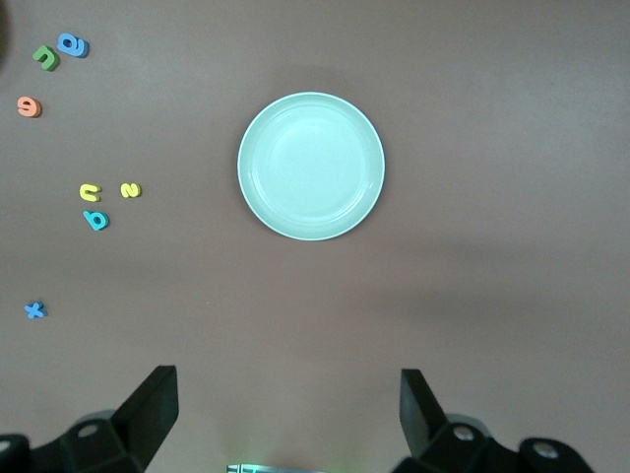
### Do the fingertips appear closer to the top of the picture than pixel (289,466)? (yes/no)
yes

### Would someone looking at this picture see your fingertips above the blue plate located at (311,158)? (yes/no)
no

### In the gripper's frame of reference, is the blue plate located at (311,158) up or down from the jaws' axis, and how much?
up 127 mm

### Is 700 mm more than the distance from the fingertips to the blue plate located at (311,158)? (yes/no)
yes

